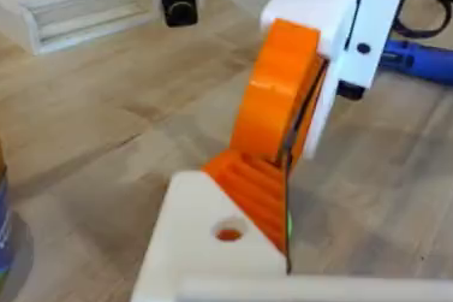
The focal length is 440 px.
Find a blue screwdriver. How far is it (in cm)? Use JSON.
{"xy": [446, 66], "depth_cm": 60.3}
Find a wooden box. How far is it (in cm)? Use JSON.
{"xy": [53, 9], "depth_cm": 53.4}
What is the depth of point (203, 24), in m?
0.666
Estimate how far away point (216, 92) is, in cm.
52.2
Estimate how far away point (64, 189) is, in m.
0.369
